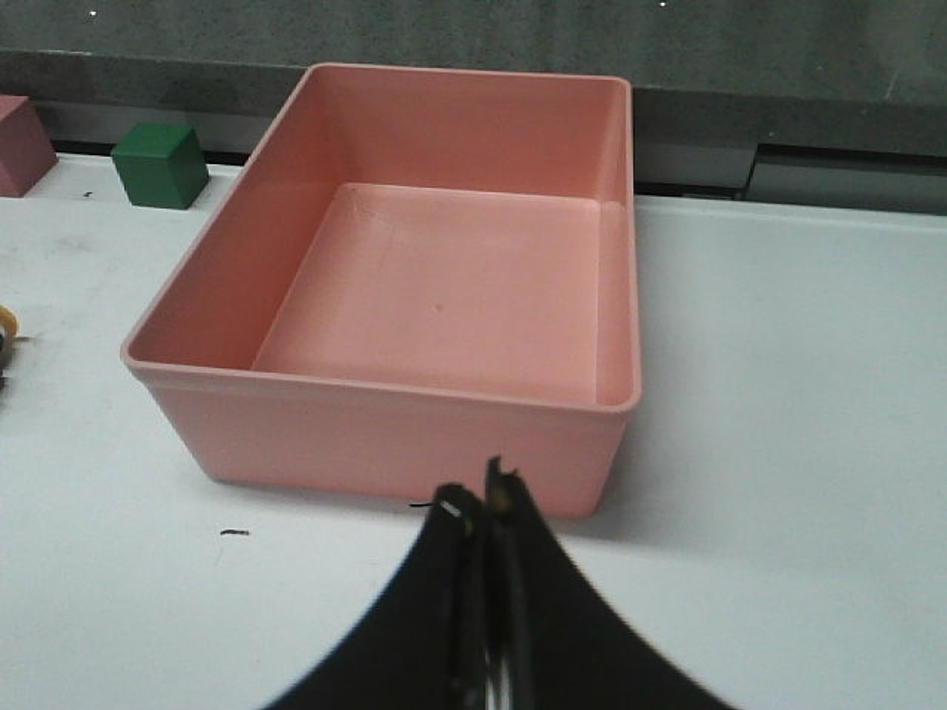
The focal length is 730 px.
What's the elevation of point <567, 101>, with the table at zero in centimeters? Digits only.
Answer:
8.7
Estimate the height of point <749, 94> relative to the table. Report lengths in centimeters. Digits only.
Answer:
9.3
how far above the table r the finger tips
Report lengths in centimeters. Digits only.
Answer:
23.8
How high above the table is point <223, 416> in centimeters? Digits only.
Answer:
6.8
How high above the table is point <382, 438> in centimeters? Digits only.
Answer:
6.2
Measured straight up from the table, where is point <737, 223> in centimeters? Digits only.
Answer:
0.0
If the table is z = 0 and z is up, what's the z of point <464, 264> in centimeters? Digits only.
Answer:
0.0
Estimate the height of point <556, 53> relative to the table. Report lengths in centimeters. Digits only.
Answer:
9.4
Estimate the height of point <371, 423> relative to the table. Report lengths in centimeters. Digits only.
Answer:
7.4
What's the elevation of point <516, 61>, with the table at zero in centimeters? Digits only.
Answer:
9.3
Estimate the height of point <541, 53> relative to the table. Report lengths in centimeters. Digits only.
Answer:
9.4
